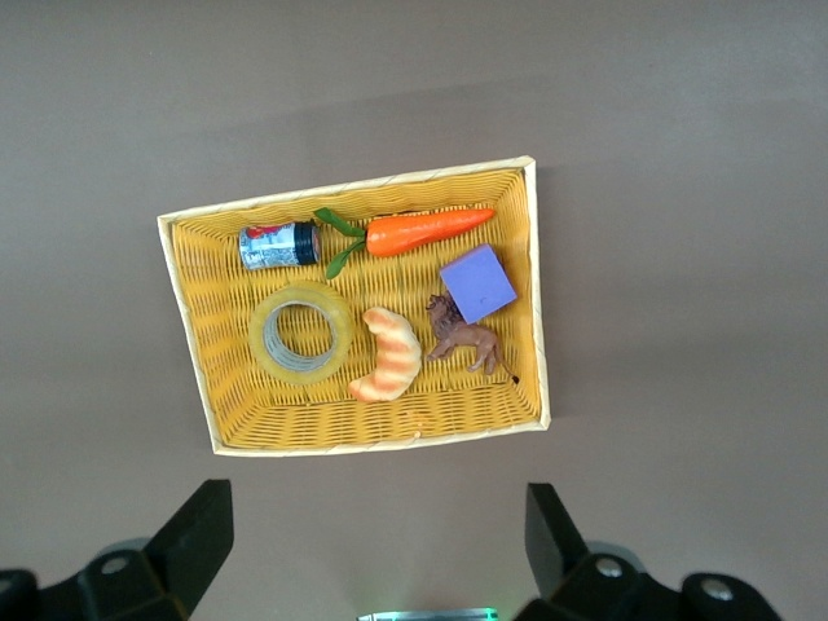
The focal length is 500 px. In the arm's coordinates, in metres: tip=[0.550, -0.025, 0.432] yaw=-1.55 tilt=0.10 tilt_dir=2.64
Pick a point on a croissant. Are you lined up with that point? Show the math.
Croissant: pixel (390, 381)
Spot straight below the gripper: (423, 288)
Gap right in the picture ≈ -0.038 m
Gap up in the picture ≈ -0.102 m
Picture right, in the arm's axes = (cos(yaw), sin(yaw)) = (cos(-1.55), sin(-1.55)) = (0.021, -1.000)
Picture up, in the arm's axes = (-sin(yaw), cos(yaw)) = (1.000, 0.021)
Move = gap right * picture right + gap up * picture up = -0.038 * (0.021, -1.000) + (-0.102) * (1.000, 0.021) = (-0.103, 0.036) m
New position = tip + move = (0.550, -0.025) + (-0.103, 0.036) = (0.447, 0.011) m
Length of the move = sqrt((-0.103)^2 + 0.036^2) = 0.109 m
Lined up (within 0.02 m)? 0.109 >= 0.02, so no
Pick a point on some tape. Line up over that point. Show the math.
Tape: pixel (291, 368)
Spot straight below the gripper: (423, 288)
Gap right in the picture ≈ -0.150 m
Gap up in the picture ≈ -0.085 m
Picture right, in the arm's axes = (cos(yaw), sin(yaw)) = (cos(-1.55), sin(-1.55)) = (0.021, -1.000)
Picture up, in the arm's axes = (-sin(yaw), cos(yaw)) = (1.000, 0.021)
Move = gap right * picture right + gap up * picture up = -0.150 * (0.021, -1.000) + (-0.085) * (1.000, 0.021) = (-0.088, 0.148) m
New position = tip + move = (0.550, -0.025) + (-0.088, 0.148) = (0.462, 0.123) m
Length of the move = sqrt((-0.088)^2 + 0.148^2) = 0.172 m
Lined up already (within 0.02 m)? 0.172 >= 0.02, so no
